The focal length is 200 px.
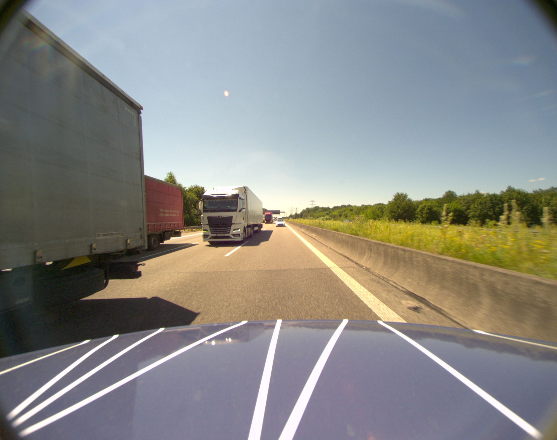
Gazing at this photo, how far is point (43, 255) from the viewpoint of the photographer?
7.62 ft

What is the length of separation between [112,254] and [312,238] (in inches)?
498

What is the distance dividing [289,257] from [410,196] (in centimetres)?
7409

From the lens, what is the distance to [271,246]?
1206 centimetres

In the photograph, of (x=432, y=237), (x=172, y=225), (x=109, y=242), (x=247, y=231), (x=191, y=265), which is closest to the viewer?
(x=109, y=242)

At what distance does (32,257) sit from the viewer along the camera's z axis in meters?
2.25

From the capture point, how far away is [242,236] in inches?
505

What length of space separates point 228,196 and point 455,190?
324ft

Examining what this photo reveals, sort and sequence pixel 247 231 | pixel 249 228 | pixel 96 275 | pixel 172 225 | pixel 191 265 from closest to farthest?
pixel 96 275, pixel 191 265, pixel 172 225, pixel 247 231, pixel 249 228

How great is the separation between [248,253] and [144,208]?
5.88m

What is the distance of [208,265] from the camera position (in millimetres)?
7383

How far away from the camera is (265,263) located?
7218 mm

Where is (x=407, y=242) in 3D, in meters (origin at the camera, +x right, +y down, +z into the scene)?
(3.57, 0.56, 5.46)

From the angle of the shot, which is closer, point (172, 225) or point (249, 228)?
point (172, 225)

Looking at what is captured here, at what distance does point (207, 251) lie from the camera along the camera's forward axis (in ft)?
35.2

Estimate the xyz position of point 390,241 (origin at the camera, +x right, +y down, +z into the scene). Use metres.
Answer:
(3.24, 0.56, 5.72)

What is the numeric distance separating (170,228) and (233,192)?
4891 millimetres

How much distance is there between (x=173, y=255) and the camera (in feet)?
31.5

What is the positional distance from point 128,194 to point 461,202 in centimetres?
9680

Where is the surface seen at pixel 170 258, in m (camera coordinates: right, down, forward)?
(-5.02, 1.68, 8.99)

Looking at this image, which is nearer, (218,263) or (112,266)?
(112,266)

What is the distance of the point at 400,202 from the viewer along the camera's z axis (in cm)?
6665
